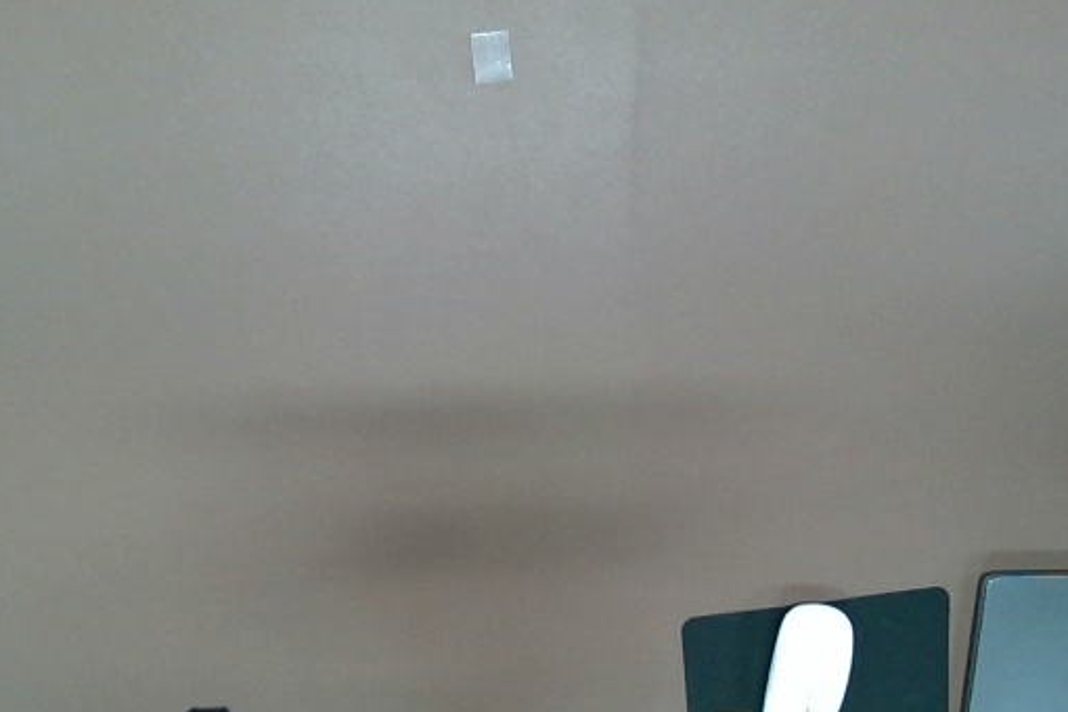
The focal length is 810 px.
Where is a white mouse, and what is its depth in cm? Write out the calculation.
Location: (813, 652)
Opposite edges: (771, 663), (847, 678)
Span in the image = √((847 − 771)² + (678 − 663)²) = 77 px
True span ≈ 6.0 cm
Depth = focal length × true span / span in the image = 810 × 6.0 / 77 = 63.1 cm
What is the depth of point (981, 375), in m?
0.58
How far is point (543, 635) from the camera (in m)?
0.62
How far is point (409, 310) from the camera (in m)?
0.55
